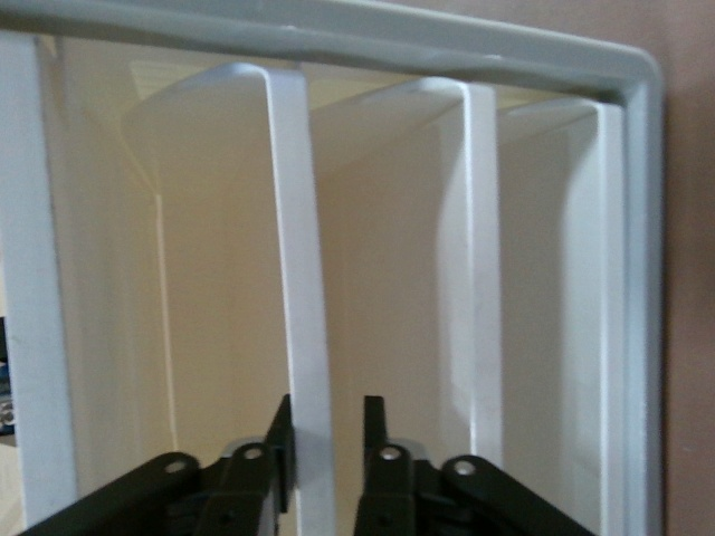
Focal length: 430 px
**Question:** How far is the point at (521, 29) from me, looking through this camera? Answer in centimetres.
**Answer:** 14.7 cm

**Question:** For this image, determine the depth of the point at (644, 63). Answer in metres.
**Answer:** 0.169 m

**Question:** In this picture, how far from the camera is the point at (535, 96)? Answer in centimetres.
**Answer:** 17.3 cm

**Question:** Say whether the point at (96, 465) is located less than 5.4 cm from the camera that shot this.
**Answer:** no

